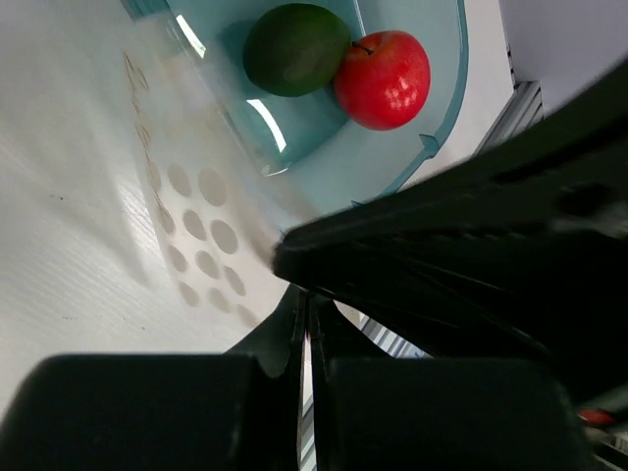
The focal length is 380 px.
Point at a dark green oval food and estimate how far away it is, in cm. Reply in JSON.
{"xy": [297, 44], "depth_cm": 25.6}
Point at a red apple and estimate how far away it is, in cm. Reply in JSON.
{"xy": [383, 78], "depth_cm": 29.6}
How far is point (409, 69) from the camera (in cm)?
29.6
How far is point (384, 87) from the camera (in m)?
0.299
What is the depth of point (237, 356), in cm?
3.3
